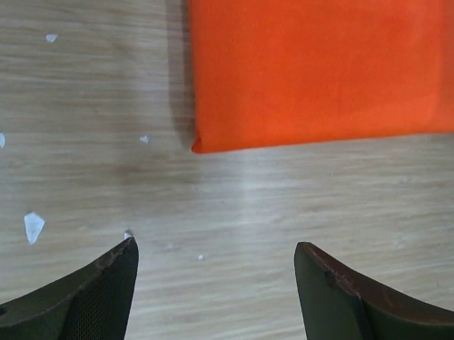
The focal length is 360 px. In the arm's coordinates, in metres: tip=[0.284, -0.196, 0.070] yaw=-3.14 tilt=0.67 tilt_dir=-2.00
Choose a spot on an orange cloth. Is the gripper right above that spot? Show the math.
Orange cloth: pixel (303, 63)
Going straight down, the gripper lands at: (186, 211)
Gap right in the picture ≈ 0.055 m
Gap up in the picture ≈ 0.078 m
Picture right, in the arm's axes = (cos(yaw), sin(yaw)) = (cos(-3.14), sin(-3.14)) = (-1.000, -0.002)
Picture up, in the arm's axes = (-sin(yaw), cos(yaw)) = (0.002, -1.000)
Move = gap right * picture right + gap up * picture up = 0.055 * (-1.000, -0.002) + 0.078 * (0.002, -1.000) = (-0.055, -0.078) m
Target = tip + move = (0.284, -0.196) + (-0.055, -0.078) = (0.229, -0.274) m
Length of the move = sqrt((-0.055)^2 + (-0.078)^2) = 0.095 m
Lined up (within 0.02 m)? 0.095 >= 0.02, so no
